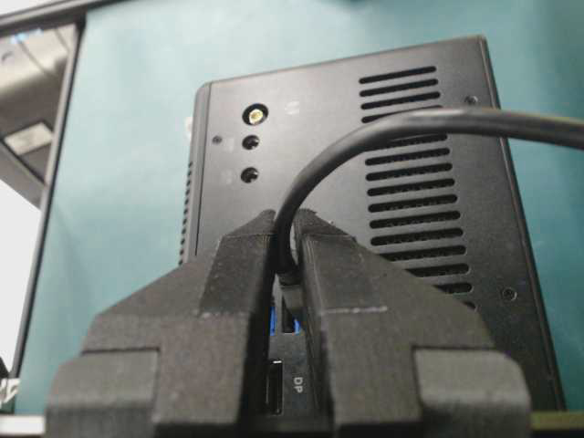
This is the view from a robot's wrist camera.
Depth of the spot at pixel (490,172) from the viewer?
19.1 cm

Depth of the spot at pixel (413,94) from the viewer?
21.1 cm

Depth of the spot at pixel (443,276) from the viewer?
17.9 cm

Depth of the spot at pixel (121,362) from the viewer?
7.9 cm

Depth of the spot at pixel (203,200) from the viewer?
20.6 cm

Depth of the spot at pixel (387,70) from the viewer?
21.9 cm

